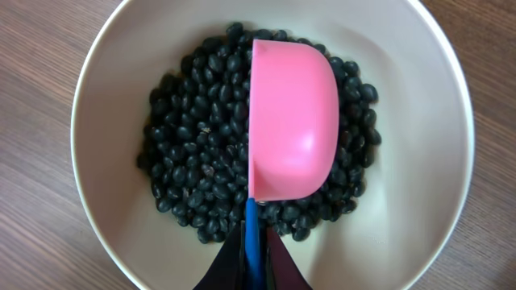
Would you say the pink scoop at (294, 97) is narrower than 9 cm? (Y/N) Y.
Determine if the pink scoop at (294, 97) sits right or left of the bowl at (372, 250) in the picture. Left.
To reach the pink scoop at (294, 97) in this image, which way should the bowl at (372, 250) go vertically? Up.
